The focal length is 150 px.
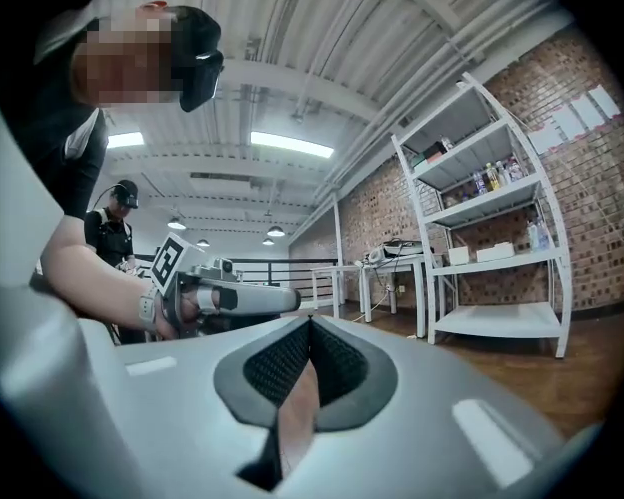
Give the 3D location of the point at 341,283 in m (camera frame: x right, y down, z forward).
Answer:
(0.593, 0.689, 2.978)

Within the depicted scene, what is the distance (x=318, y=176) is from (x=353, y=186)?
747 millimetres

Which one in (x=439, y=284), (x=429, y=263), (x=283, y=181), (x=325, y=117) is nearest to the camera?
(x=429, y=263)

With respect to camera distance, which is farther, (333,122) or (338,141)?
(338,141)

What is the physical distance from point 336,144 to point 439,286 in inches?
102.39

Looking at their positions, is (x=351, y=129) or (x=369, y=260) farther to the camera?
(x=351, y=129)

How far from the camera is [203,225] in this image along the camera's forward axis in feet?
13.982

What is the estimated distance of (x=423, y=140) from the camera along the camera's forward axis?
3.507 feet

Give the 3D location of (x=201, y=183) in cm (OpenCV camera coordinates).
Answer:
(-236.2, -138.7, 264.1)

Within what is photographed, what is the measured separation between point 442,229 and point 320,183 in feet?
7.696

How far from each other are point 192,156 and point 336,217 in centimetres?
317.7

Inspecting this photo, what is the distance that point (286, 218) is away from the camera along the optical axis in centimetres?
482.6

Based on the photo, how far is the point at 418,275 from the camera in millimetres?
1123

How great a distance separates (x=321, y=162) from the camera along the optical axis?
8.873 ft

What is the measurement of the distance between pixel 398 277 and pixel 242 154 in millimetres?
3275

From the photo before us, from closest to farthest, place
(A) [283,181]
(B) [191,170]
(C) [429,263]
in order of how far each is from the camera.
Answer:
(C) [429,263], (B) [191,170], (A) [283,181]

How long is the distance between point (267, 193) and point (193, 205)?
2057mm

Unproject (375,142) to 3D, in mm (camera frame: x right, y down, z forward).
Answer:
(955, -1609, 1872)

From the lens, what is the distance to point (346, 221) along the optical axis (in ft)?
9.917

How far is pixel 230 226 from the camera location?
4.527 meters

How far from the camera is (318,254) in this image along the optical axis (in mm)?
4039

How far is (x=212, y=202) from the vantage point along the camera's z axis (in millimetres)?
3491

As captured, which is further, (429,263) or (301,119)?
(301,119)
